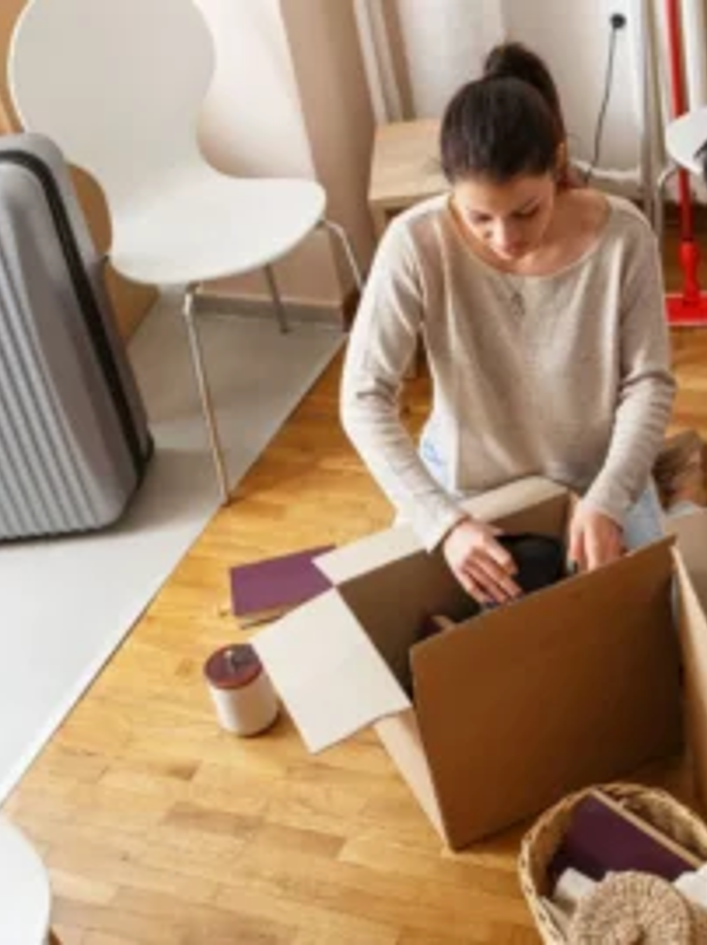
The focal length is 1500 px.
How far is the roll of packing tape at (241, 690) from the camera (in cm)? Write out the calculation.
Edge pixels: (225, 645), (256, 735)
Real span: about 14.0 cm
Apparent span = sqrt((256 - 225)^2 + (735 - 645)^2) = 95 px
Distance = focal length * real span / apparent span = 1500 * 14.0 / 95 = 221.1 cm
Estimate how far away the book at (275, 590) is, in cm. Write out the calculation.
Edge pixels: (229, 604), (330, 580)
Real span: about 17.1 cm
Apparent span = sqrt((330 - 229)^2 + (604 - 580)^2) = 104 px
Distance = focal length * real span / apparent span = 1500 * 17.1 / 104 = 246.6 cm
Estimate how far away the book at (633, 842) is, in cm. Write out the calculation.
Edge pixels: (552, 855), (702, 861)
Real span: about 18.3 cm
Apparent span = sqrt((702 - 552)^2 + (861 - 855)^2) = 150 px
Distance = focal length * real span / apparent span = 1500 * 18.3 / 150 = 183.0 cm
